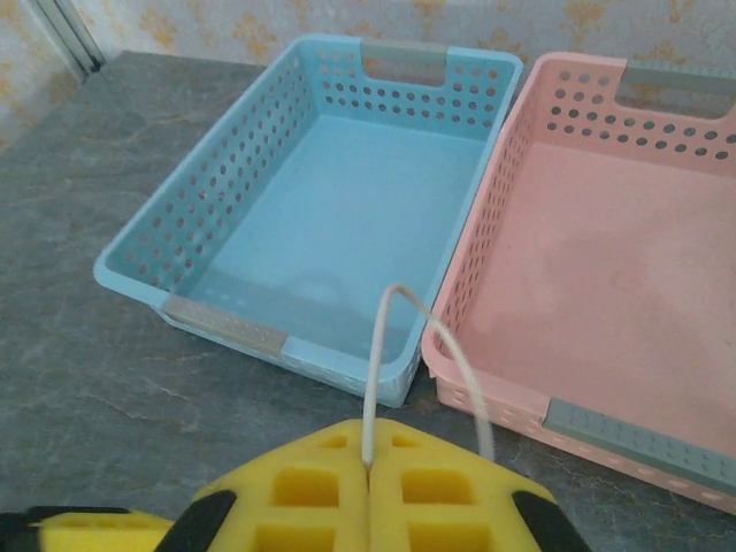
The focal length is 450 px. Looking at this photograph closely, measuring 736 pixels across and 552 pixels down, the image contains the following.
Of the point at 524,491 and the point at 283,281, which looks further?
the point at 283,281

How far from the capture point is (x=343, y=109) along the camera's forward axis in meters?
0.458

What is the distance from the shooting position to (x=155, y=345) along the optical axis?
33.8 cm

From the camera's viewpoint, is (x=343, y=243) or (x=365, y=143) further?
(x=365, y=143)

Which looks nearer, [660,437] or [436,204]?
[660,437]

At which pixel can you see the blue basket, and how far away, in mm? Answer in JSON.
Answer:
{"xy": [219, 207], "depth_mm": 366}

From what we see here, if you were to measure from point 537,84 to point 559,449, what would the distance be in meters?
0.273

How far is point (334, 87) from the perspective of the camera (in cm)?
44.3

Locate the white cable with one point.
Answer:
(377, 345)

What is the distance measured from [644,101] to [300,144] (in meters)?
0.305

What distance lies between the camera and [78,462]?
29.2 centimetres

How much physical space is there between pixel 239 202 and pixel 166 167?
130 mm

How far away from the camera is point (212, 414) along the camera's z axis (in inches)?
11.89

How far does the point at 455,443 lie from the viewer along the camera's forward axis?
0.902 ft

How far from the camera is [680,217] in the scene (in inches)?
13.74

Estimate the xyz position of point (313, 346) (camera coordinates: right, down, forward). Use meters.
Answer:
(-0.030, 0.038, 0.230)

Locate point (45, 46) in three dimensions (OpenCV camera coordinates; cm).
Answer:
(-44.0, -30.3, 59.9)

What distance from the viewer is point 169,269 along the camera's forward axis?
0.332 m

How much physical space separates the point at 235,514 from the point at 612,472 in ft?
0.870
